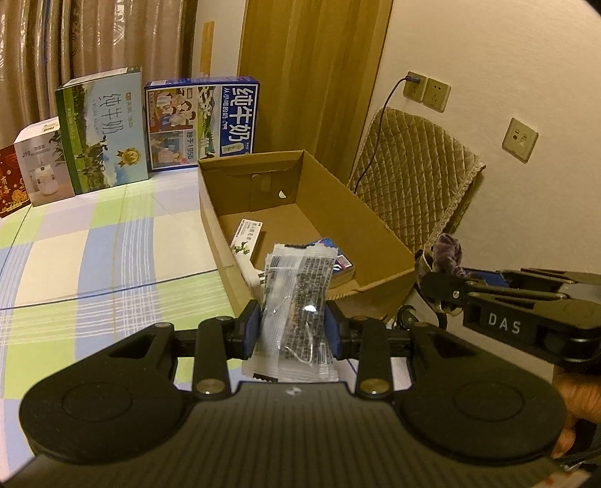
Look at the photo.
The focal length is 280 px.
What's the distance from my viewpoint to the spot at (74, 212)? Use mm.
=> 489 millimetres
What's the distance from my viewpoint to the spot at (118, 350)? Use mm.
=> 70 millimetres
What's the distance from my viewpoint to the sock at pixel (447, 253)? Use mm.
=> 191 millimetres
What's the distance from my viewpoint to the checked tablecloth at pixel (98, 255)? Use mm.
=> 419 millimetres
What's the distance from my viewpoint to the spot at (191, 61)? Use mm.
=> 1194 millimetres
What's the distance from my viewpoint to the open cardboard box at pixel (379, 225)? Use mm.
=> 386 millimetres
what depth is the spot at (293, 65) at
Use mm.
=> 713 millimetres
